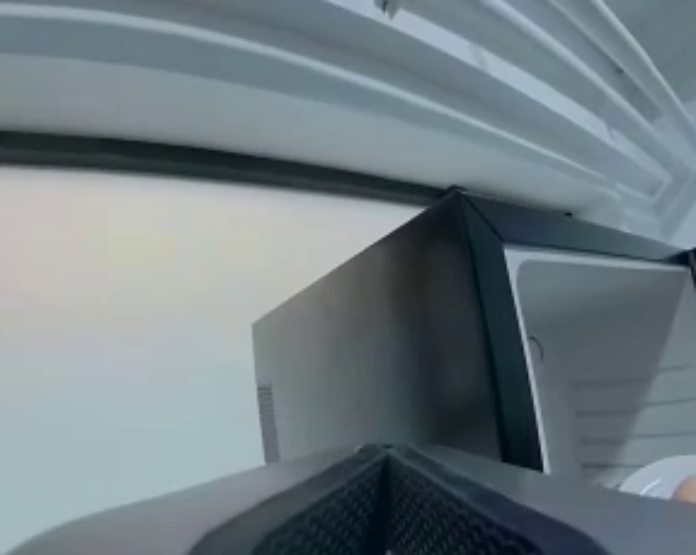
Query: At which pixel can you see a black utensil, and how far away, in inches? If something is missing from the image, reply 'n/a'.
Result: n/a
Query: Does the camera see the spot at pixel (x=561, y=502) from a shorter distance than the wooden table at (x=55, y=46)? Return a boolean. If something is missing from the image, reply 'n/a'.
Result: n/a
Query: Where in the image can you see a fridge? If something is missing from the image, reply 'n/a'.
Result: (x=394, y=355)
